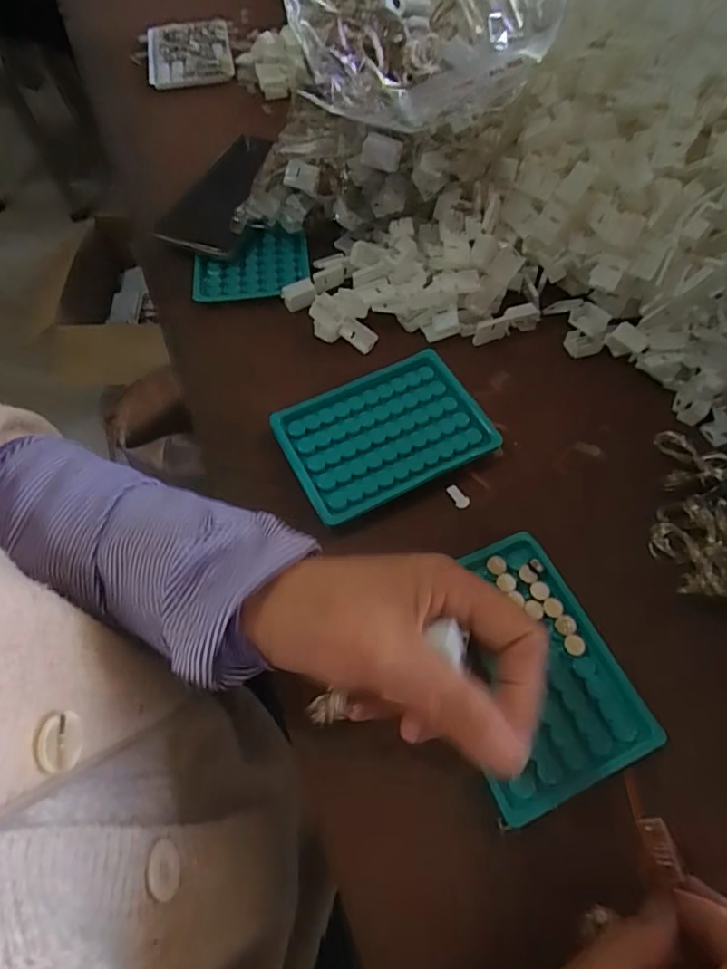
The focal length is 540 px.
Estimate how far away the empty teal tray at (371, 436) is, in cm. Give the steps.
Edges: (294, 476), (467, 392)
Physical span ~ 13.5 cm
Span in pixels = sqrt((467 - 294)**2 + (476 - 392)**2) = 192 px
Depth = focal length * physical span / span in pixels = 540 * 13.5 / 192 = 38.0 cm
